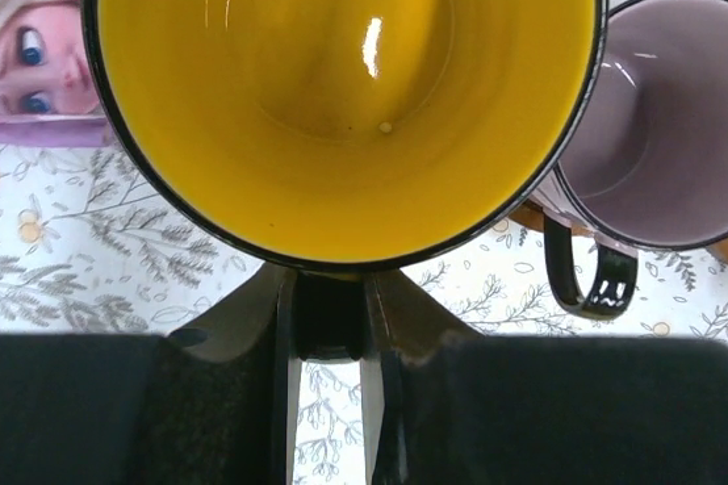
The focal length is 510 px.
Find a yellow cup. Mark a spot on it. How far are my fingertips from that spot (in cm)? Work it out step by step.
Where the fingertips would meet: at (330, 240), depth ≈ 14.9 cm
Yellow cup: at (347, 51), depth ≈ 12.9 cm
Forward = object depth - fingertip depth = 12.9 - 14.9 = -2.0 cm
Right of the fingertips ≈ 0.5 cm
Down from the fingertips ≈ -5.0 cm
Straight-line distance = √(forward² + right² + down²) = √((-2.0)² + 0.5² + (-5.0)²) = 5.4 cm
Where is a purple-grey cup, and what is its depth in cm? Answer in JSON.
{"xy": [669, 117], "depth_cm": 23.0}
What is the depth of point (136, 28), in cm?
9.3
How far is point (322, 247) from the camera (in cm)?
9.9
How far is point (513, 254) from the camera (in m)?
0.271
